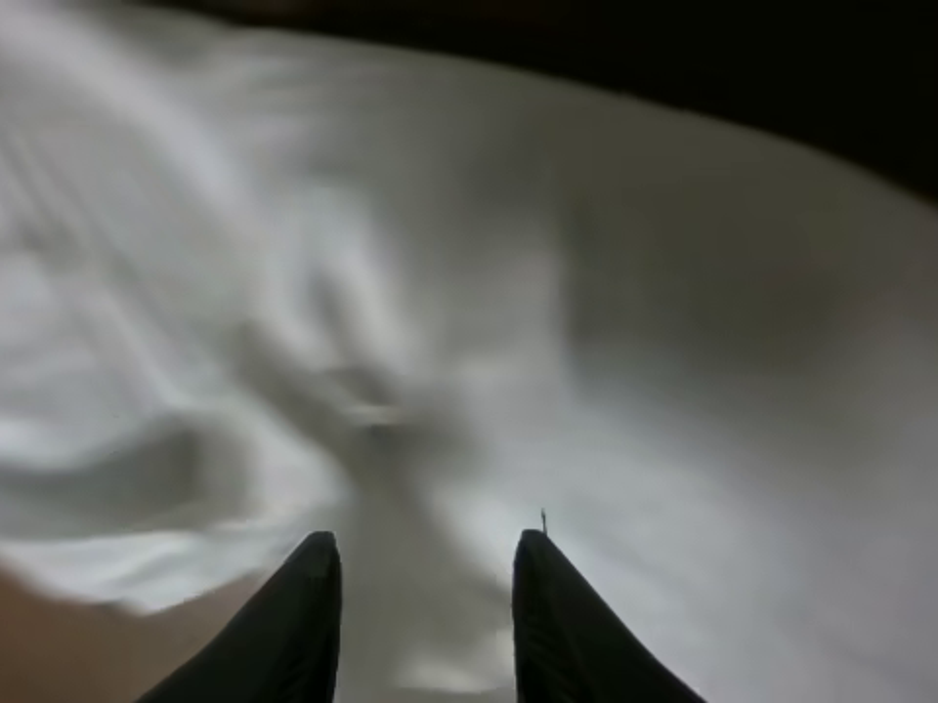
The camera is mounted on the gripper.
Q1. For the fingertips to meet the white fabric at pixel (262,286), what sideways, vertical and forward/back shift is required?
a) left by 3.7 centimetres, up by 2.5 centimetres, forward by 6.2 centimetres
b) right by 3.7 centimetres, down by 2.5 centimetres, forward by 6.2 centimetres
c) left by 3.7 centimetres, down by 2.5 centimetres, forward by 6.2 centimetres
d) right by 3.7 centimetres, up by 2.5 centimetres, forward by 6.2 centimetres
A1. a

